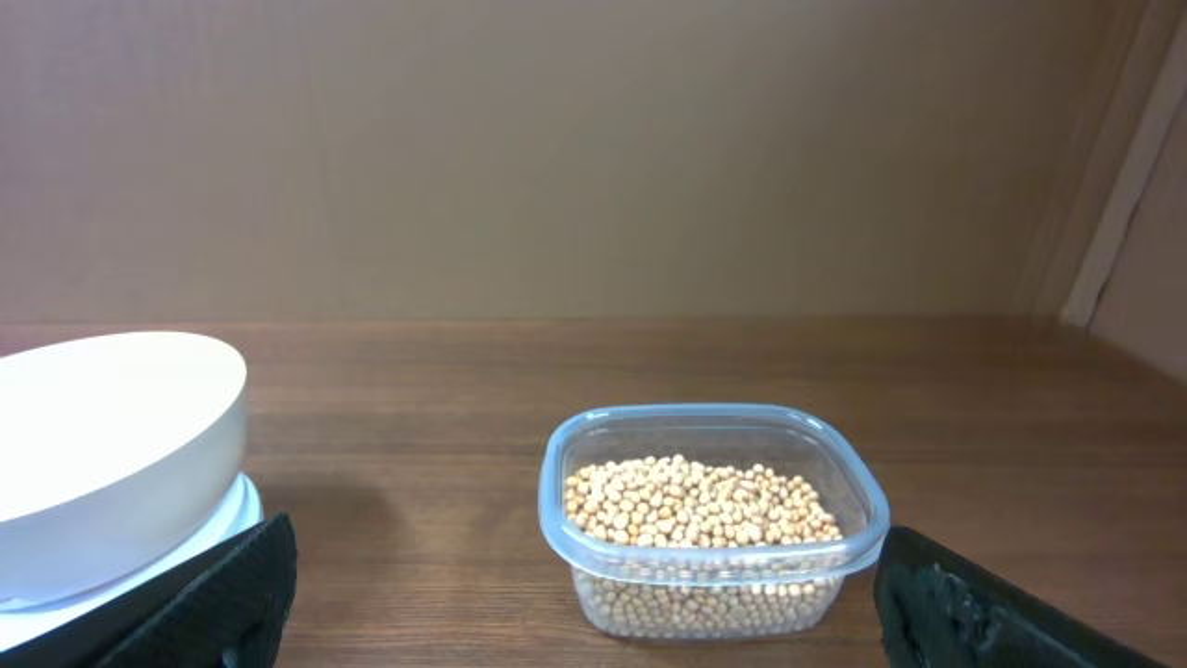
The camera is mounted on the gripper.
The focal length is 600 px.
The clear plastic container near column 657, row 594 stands 73 mm high.
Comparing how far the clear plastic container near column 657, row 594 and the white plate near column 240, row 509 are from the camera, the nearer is the clear plastic container.
